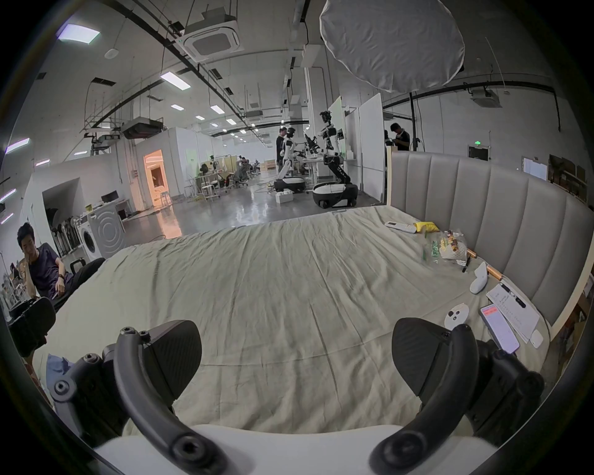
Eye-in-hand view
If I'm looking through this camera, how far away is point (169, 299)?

About 16.9 in.

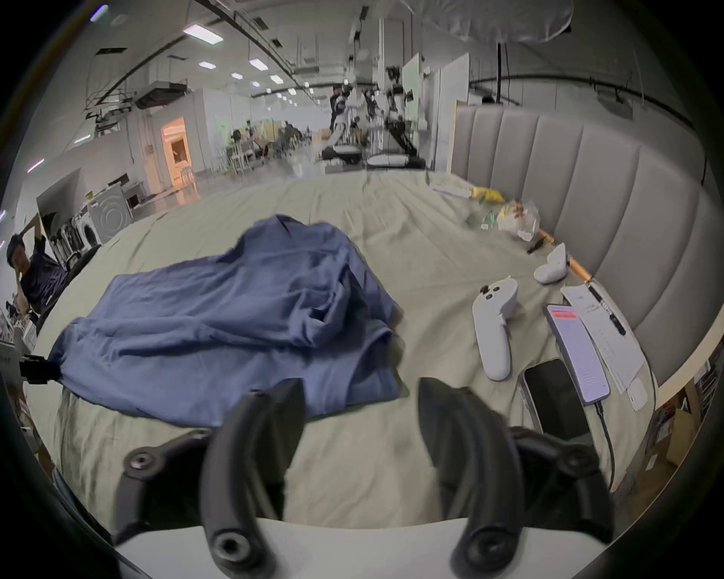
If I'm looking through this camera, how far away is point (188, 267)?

About 12.7 in.

